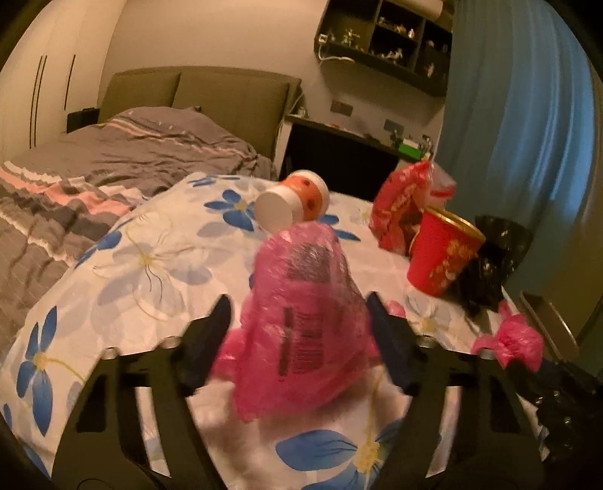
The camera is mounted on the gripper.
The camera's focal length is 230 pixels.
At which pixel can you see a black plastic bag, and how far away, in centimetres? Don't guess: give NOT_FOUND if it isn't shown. (490, 264), 21.5 centimeters
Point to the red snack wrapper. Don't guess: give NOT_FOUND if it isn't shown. (407, 204)
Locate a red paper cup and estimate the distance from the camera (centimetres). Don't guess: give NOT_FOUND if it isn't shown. (441, 256), 19.6 centimeters
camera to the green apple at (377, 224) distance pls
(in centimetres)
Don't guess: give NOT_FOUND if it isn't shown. NOT_FOUND
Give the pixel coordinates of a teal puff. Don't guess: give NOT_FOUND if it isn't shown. NOT_FOUND
